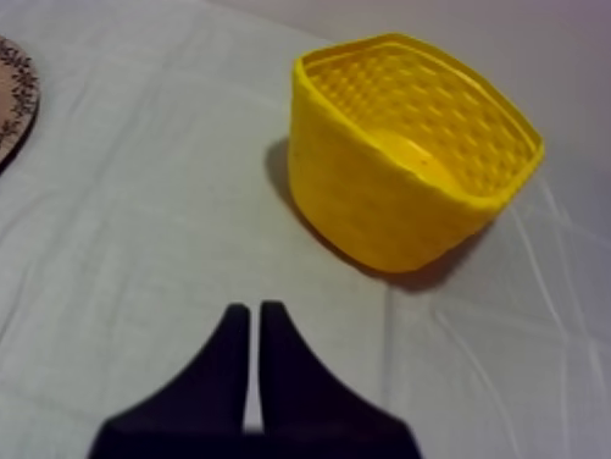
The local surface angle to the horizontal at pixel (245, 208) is 0 deg.
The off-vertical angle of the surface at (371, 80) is 14 deg.
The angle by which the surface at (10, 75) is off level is 3 deg.
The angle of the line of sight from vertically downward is 44 deg.
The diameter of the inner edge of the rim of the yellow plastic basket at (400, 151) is 20.7cm.
